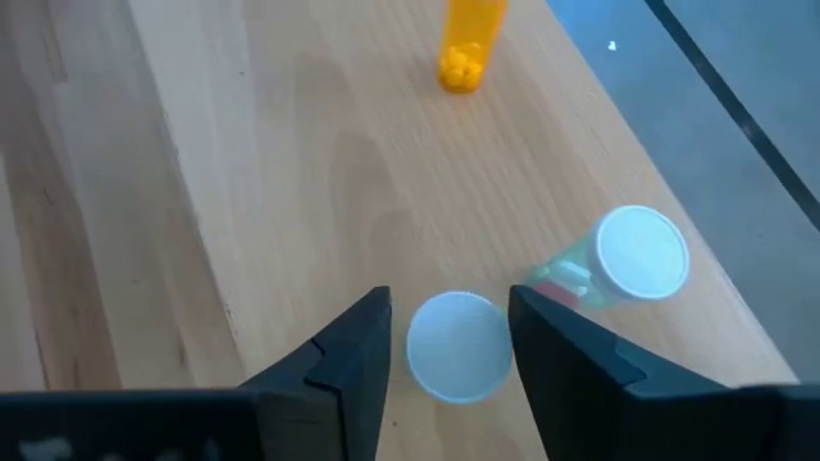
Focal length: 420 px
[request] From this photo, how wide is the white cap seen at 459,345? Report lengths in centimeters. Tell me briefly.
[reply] Around 2.5 centimetres, I'd say.
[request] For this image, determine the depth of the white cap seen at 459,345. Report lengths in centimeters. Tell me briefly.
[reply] The depth is 9.7 centimetres.
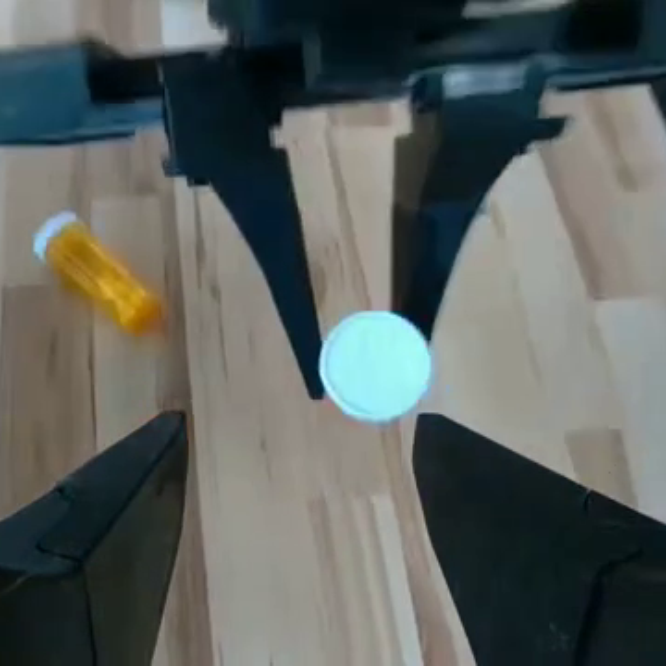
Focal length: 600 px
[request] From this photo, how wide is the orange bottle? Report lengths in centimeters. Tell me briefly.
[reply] Around 2.2 centimetres, I'd say.
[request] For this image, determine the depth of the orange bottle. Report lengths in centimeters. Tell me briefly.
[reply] The depth is 28.0 centimetres.
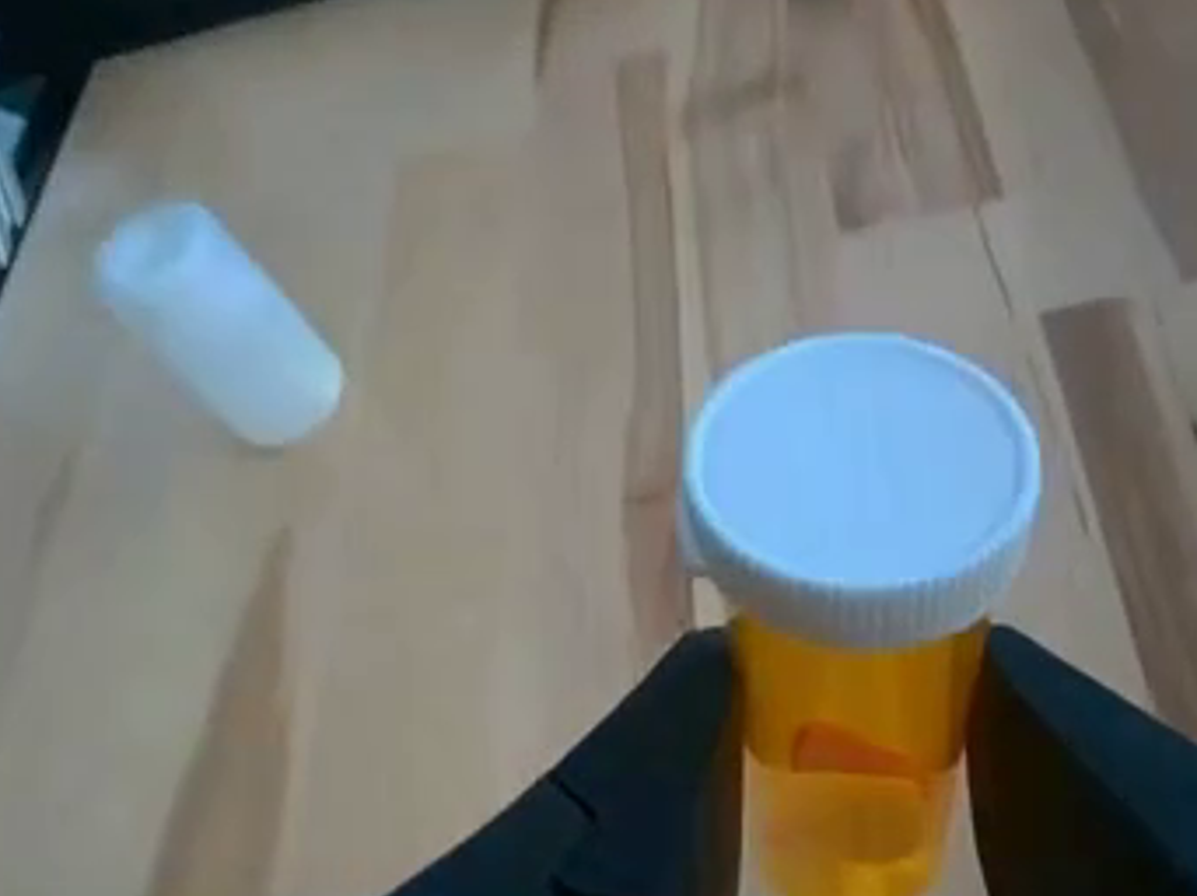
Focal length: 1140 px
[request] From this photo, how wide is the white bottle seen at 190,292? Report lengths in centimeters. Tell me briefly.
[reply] Around 3.1 centimetres, I'd say.
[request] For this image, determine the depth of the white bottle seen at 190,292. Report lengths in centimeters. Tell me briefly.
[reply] The depth is 25.8 centimetres.
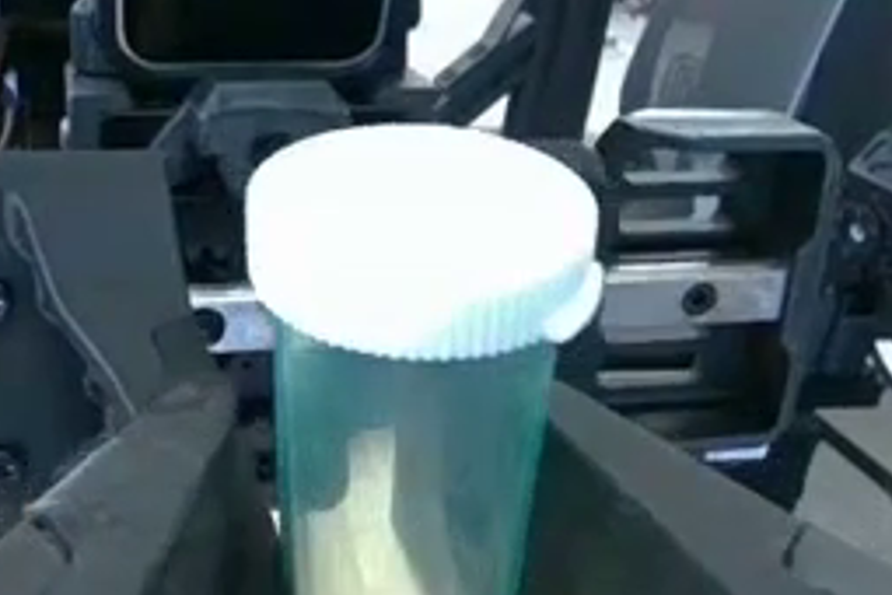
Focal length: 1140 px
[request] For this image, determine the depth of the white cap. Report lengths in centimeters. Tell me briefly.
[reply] The depth is 9.2 centimetres.
